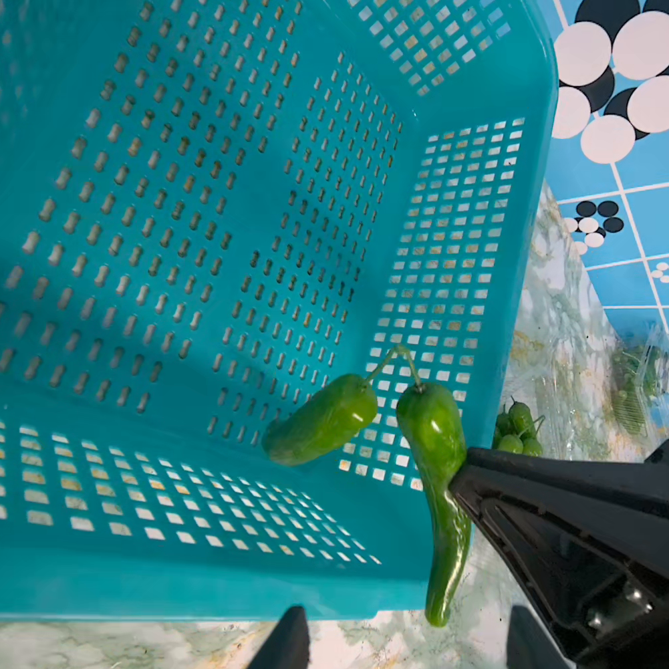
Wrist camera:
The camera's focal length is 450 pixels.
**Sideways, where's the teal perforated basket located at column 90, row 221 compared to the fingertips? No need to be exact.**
15 cm left

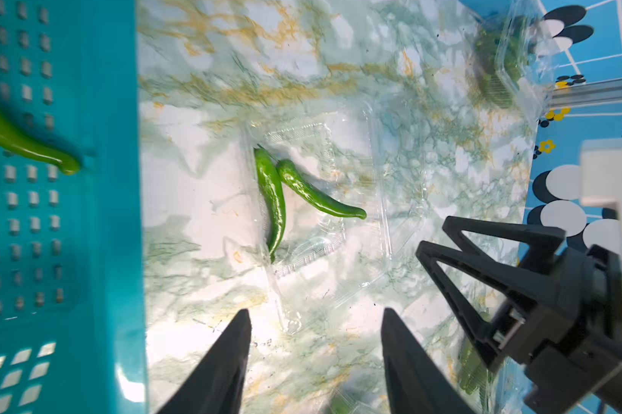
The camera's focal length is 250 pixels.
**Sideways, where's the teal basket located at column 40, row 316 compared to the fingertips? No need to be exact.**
18 cm left

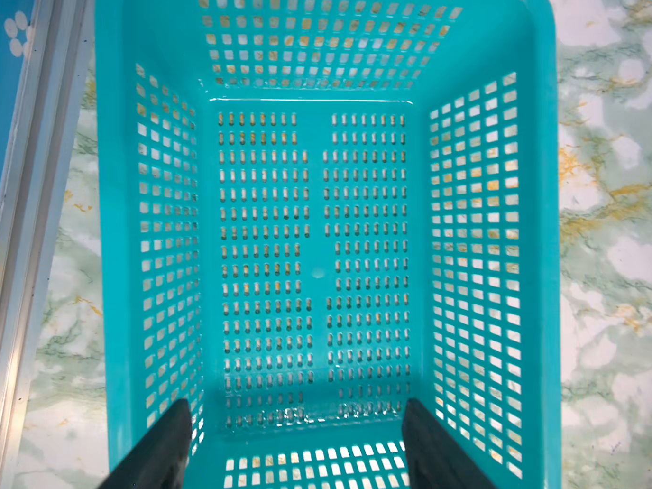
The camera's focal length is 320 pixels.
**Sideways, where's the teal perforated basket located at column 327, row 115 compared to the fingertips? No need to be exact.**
3 cm right

